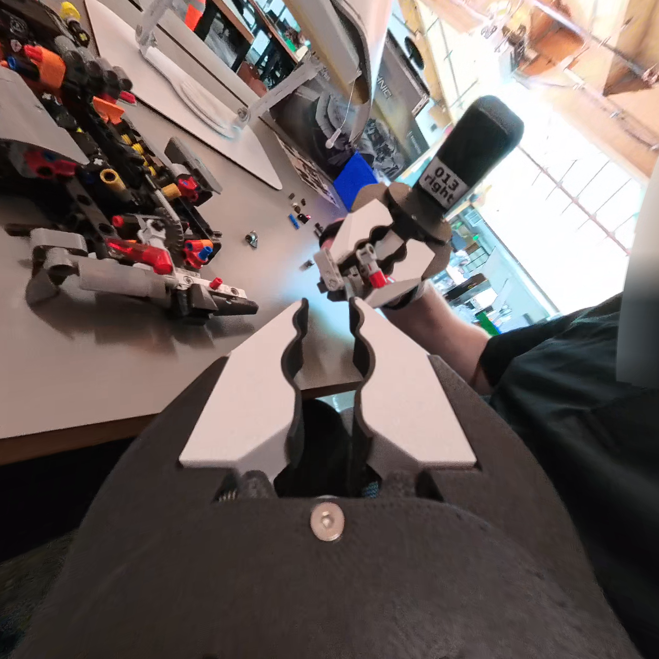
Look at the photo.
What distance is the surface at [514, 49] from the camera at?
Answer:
351.5 cm
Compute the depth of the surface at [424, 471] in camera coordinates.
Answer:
6.2 cm
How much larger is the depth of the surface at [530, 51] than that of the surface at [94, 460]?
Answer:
363.0 cm
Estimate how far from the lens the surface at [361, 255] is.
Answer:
15.2 cm
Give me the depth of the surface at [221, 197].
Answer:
27.9 cm
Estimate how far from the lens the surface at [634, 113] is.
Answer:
316.6 cm
